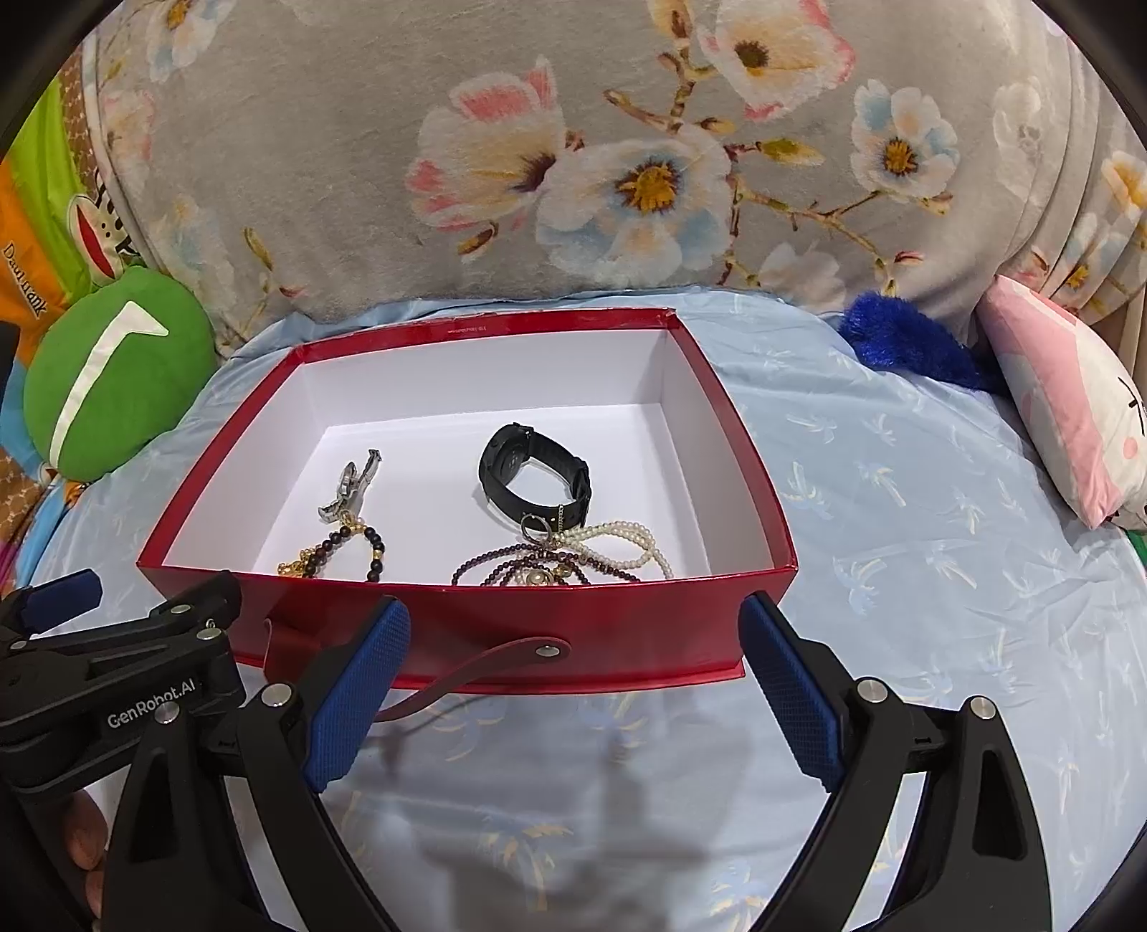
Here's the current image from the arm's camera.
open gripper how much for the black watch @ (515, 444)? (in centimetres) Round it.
~8 cm
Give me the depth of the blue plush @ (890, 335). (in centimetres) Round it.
~39 cm
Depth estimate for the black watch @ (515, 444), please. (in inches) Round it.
~12 in
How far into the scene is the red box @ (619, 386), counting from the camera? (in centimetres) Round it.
~37 cm
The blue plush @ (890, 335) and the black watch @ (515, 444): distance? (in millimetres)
~427 mm
